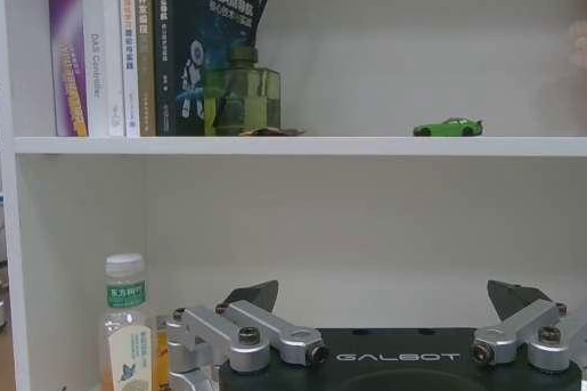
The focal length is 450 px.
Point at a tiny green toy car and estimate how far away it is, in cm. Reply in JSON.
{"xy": [456, 125], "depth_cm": 52.6}
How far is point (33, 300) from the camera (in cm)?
52.0
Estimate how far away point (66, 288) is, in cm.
56.9
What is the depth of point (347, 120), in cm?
68.6
